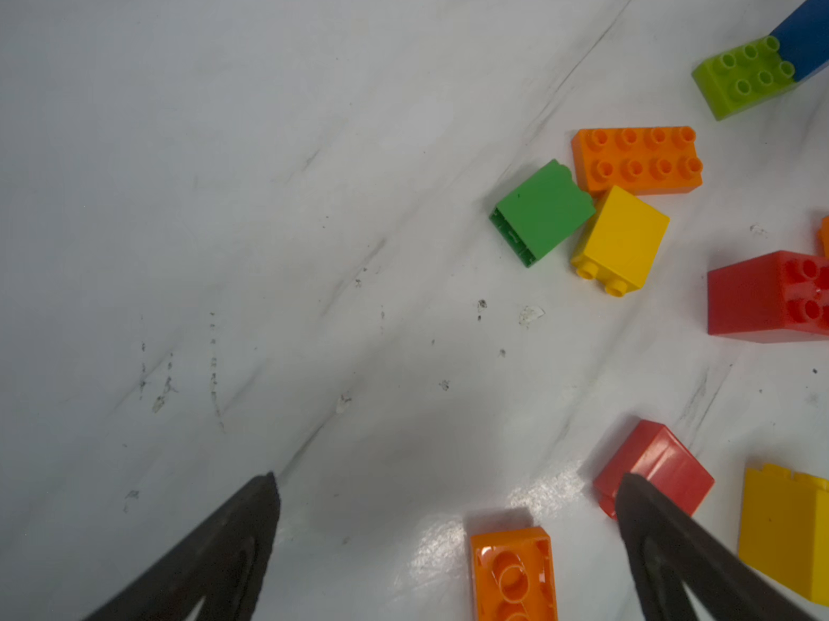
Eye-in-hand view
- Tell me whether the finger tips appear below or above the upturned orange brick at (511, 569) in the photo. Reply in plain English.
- In the photo, the finger tips are above the upturned orange brick at (511, 569).
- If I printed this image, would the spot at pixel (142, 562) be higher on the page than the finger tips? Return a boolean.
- False.
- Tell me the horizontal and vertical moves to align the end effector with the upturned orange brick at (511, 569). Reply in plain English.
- Move 0.025 metres right and 0.066 metres down to align with the upturned orange brick at (511, 569).
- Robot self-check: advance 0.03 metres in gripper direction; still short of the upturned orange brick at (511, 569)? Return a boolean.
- false
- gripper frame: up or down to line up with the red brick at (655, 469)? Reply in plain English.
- To aim directly at the red brick at (655, 469), the end effector must shift, in its own frame, down.
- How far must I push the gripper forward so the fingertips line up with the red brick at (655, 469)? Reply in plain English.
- Roughly 0.041 metres.
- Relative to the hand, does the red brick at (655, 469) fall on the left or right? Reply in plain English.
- From what I can see, right.
